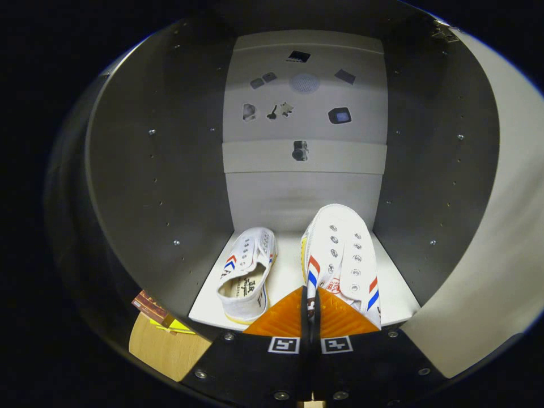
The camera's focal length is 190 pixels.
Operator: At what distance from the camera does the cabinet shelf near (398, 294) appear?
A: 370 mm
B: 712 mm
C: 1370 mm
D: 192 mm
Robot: D
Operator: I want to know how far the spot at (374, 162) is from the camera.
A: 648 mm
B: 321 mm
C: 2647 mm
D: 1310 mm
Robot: B
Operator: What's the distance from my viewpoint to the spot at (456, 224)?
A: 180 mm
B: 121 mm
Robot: B
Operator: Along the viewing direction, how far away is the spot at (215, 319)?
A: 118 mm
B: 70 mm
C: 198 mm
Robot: C
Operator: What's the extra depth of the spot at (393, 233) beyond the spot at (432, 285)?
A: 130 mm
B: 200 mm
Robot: A
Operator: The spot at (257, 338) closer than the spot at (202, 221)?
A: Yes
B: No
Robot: A
